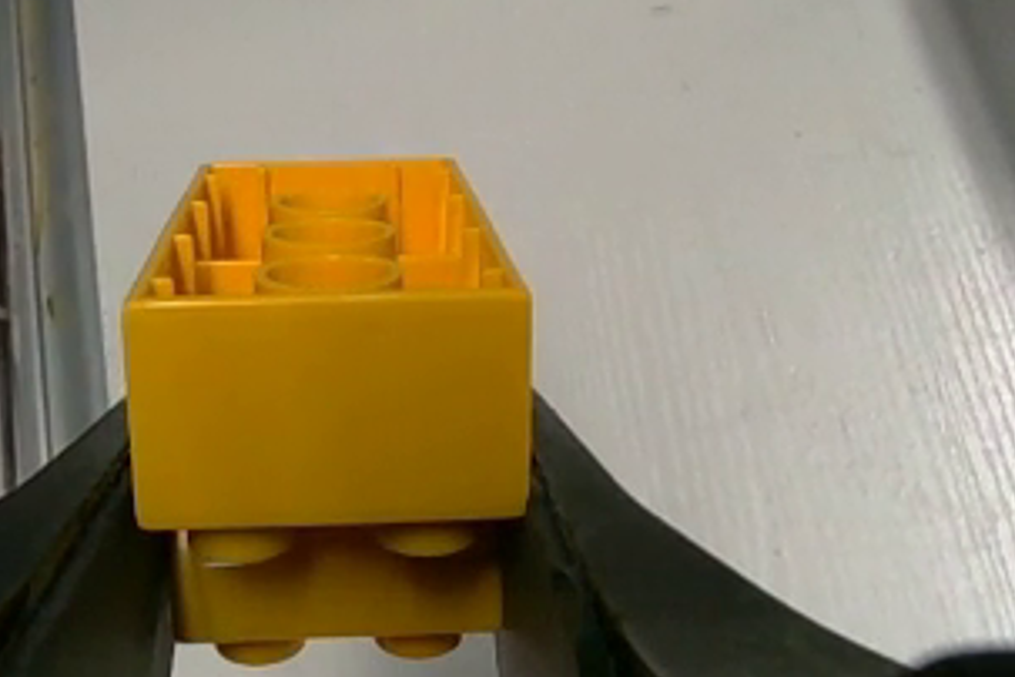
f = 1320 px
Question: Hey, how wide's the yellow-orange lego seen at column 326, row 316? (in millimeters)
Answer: 32

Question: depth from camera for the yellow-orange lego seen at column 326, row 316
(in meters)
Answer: 0.10

